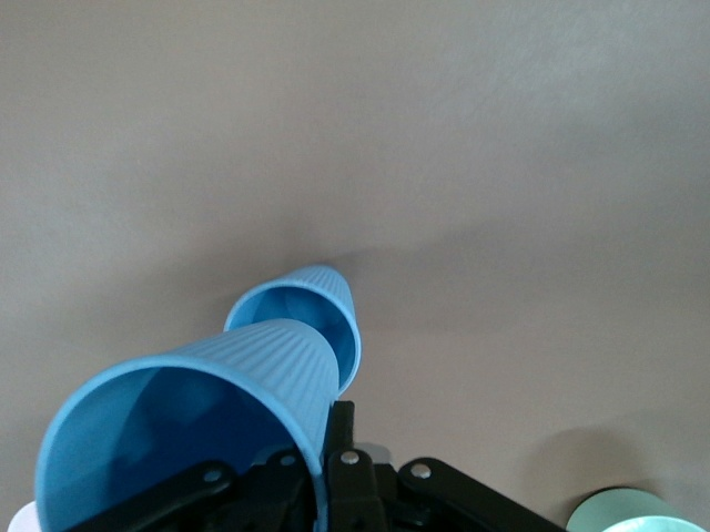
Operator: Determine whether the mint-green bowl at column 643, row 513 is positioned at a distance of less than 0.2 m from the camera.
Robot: no
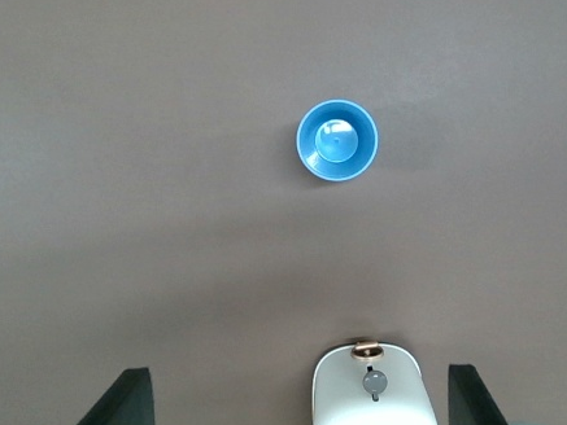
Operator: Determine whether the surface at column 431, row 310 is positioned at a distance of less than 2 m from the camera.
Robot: yes
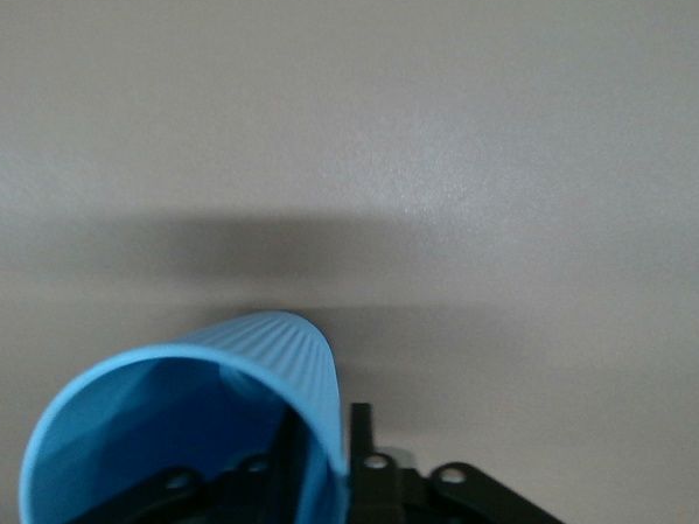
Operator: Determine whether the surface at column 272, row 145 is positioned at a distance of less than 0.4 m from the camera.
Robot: yes
